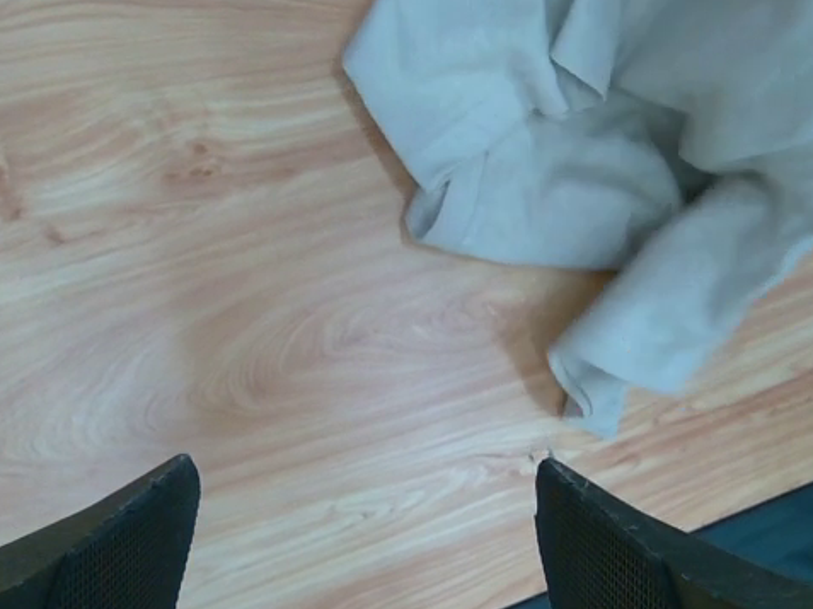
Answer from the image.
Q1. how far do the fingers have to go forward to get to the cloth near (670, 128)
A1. ~257 millimeters

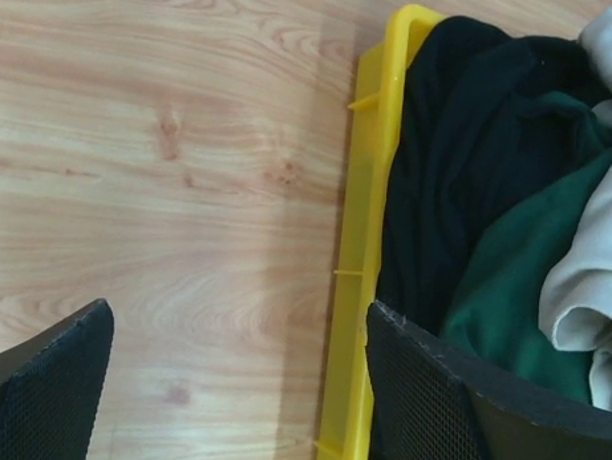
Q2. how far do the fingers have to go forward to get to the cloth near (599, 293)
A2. ~48 millimeters

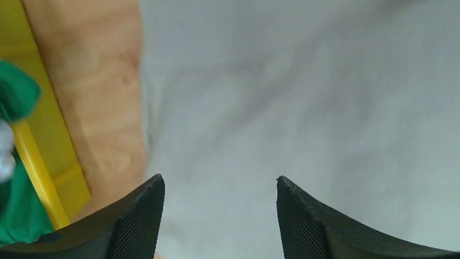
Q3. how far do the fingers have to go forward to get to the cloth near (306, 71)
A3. ~100 millimeters

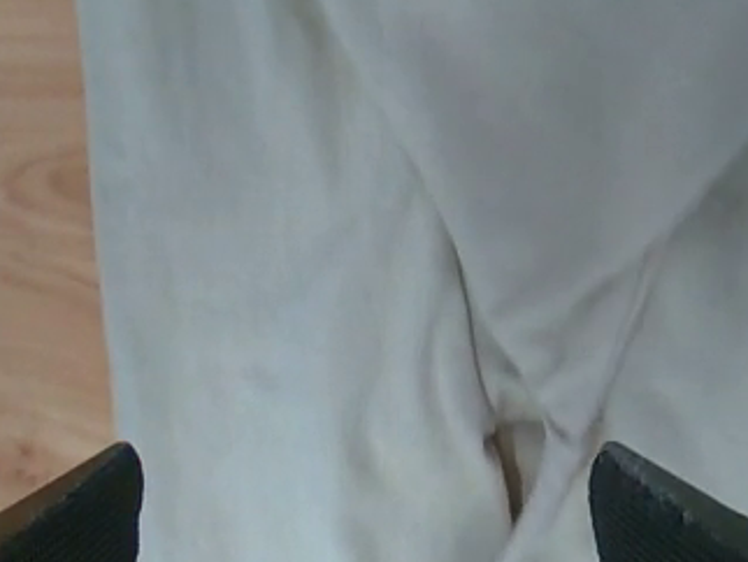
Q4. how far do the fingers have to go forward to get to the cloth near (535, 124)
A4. ~94 millimeters

